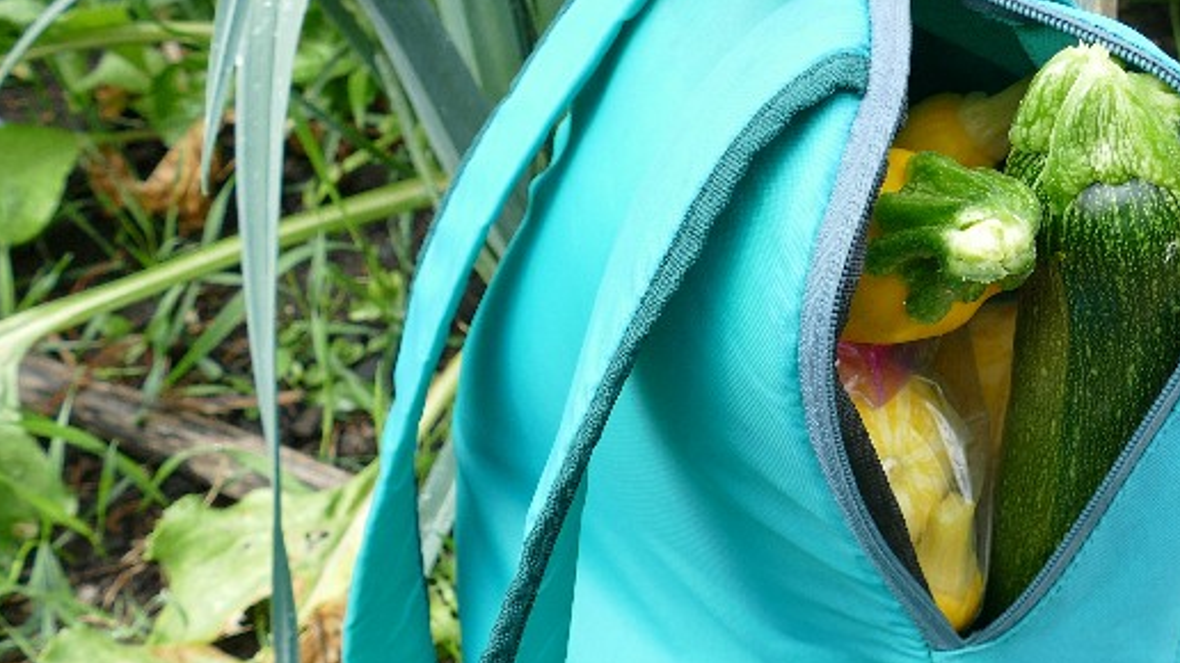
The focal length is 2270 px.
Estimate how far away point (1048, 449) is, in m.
0.673
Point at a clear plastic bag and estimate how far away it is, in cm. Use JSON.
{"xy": [936, 446], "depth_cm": 68.5}
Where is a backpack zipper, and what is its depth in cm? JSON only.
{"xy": [824, 378], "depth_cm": 59.0}
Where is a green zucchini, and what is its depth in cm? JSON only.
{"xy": [1098, 293], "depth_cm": 63.9}
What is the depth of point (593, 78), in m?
0.797
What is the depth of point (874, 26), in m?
0.626
